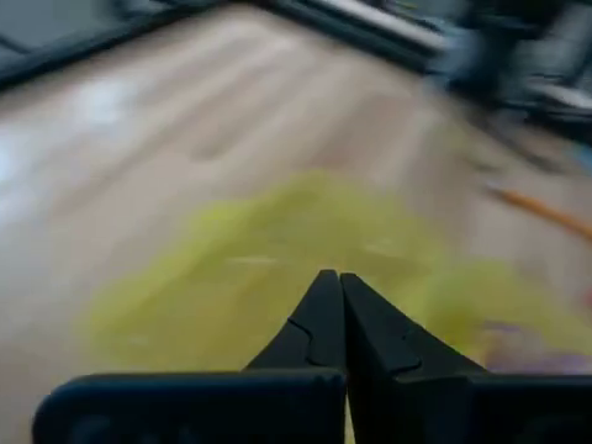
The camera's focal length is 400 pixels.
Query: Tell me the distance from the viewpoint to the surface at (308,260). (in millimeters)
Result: 285
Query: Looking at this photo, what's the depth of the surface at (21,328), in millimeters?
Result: 218
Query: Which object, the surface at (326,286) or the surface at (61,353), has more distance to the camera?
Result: surface at (61,353)
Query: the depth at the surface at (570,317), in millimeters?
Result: 294
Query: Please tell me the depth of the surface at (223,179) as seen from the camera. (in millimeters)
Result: 325
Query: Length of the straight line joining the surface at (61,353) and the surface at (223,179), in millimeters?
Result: 166
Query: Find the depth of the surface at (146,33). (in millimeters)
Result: 458
